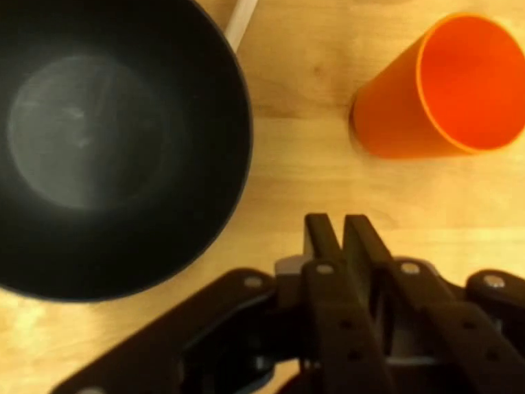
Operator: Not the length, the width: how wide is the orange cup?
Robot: The orange cup: about 68 millimeters.
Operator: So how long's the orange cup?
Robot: Probably 100 millimeters.
